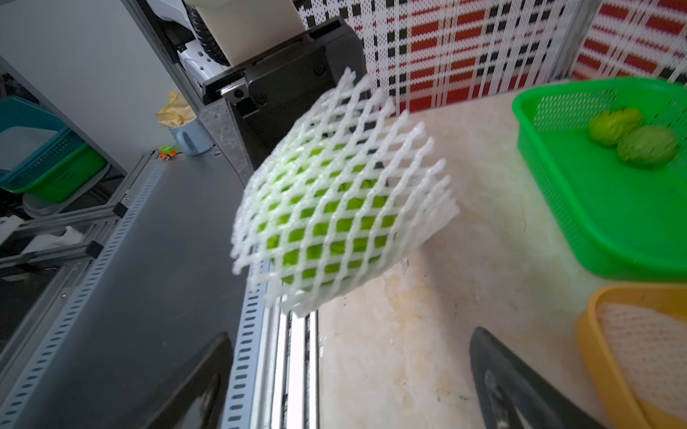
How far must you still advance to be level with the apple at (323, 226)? About 1.7 cm along the axis.
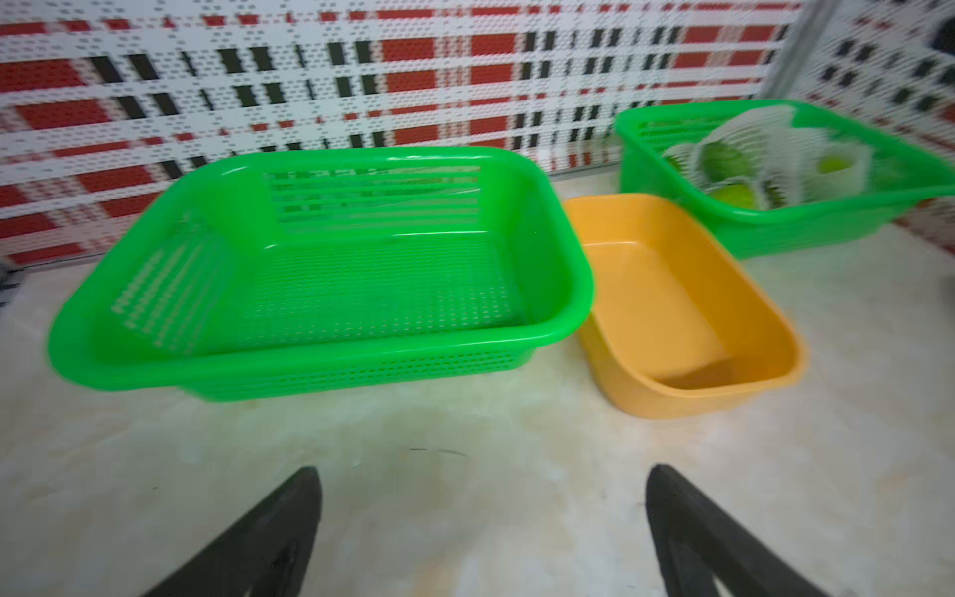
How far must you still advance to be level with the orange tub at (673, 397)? About 12.3 cm along the axis.
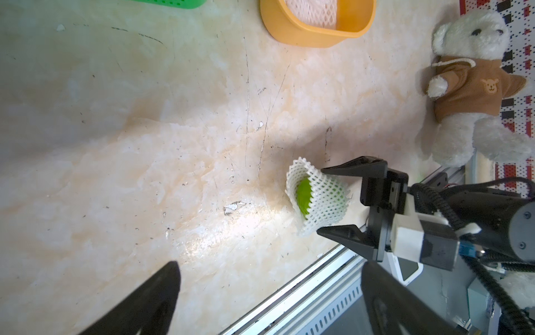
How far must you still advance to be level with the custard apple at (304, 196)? About 14.4 cm along the axis.
